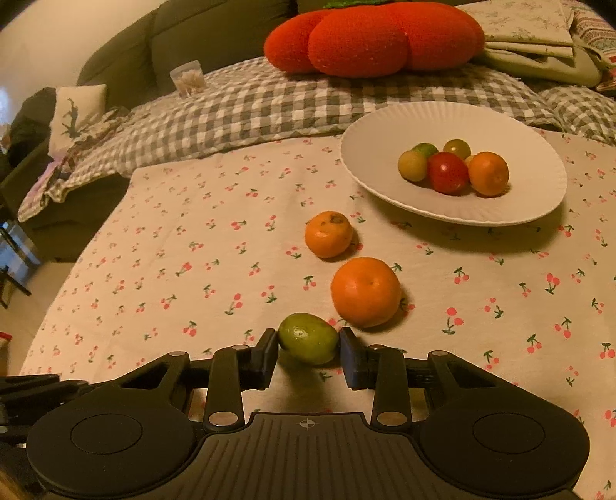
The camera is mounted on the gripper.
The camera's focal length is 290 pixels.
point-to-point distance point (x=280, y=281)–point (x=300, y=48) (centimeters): 31
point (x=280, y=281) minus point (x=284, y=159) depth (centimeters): -12
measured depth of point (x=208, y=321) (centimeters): 20
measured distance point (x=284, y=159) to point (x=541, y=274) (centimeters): 29
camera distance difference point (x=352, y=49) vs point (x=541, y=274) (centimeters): 11
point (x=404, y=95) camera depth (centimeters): 30
